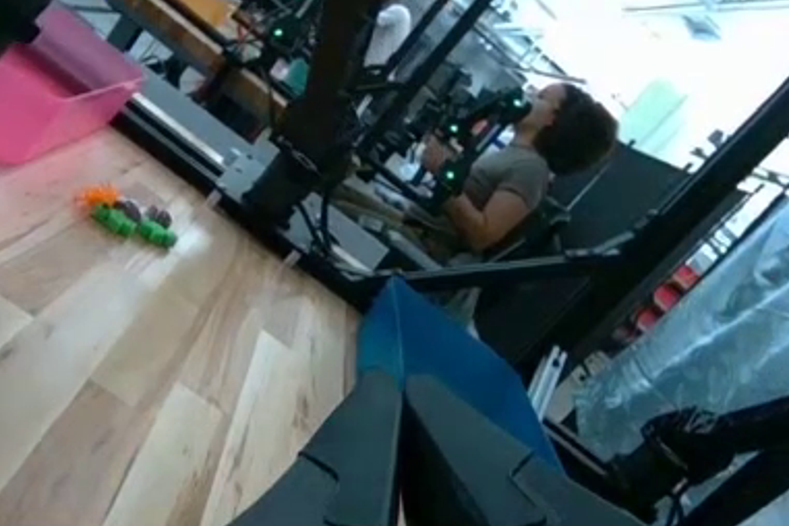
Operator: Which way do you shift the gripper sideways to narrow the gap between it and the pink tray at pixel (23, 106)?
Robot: left
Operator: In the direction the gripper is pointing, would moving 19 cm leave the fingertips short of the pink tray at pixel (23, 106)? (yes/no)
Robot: yes
